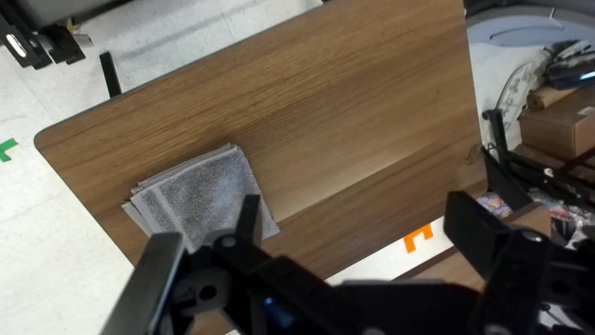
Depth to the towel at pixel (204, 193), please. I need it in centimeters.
49 centimeters
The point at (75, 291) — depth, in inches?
49 inches
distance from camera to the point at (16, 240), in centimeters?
110 centimeters
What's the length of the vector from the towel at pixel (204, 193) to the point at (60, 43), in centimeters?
24 centimeters
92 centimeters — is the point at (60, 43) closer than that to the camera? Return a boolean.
True
